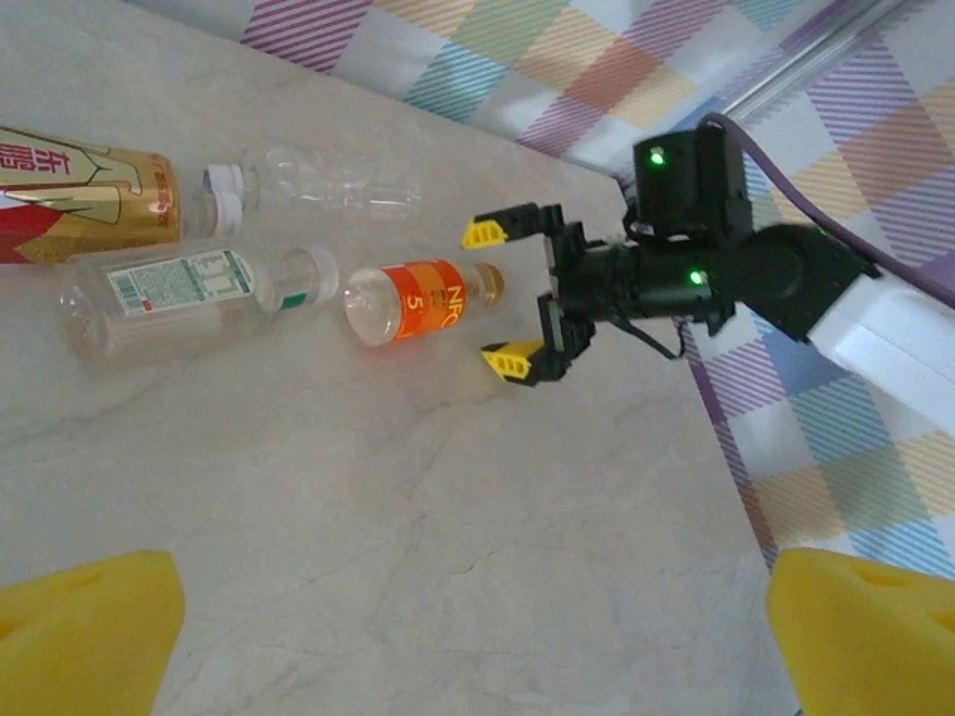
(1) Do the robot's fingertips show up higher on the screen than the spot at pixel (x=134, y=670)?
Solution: yes
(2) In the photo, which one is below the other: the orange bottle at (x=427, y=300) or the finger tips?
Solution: the finger tips
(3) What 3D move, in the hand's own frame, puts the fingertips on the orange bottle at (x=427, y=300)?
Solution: 1.2 inches left / 3.1 inches down / 13.6 inches forward
